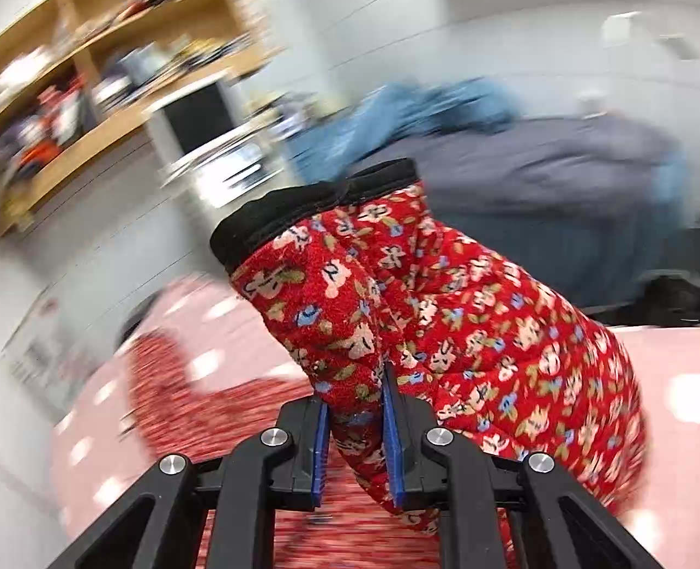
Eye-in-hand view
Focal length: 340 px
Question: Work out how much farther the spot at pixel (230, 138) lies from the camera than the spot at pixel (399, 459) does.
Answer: 40.9 inches, approximately.

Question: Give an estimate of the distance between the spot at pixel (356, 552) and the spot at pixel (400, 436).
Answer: They're about 10.0 inches apart.

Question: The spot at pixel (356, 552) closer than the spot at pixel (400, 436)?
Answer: No

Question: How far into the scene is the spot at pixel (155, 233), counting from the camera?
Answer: Close to 53.1 inches.

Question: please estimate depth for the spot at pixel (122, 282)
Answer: It's 52.3 inches away.

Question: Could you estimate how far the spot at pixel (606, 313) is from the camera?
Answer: That's 24.4 inches.

